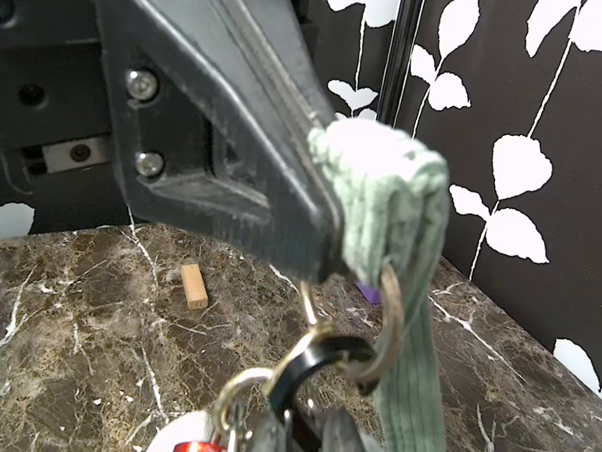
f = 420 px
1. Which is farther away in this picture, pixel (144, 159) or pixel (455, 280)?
pixel (455, 280)
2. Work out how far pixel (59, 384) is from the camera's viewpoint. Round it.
46 cm
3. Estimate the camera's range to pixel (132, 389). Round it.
46 cm
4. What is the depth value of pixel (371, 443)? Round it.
8 cm
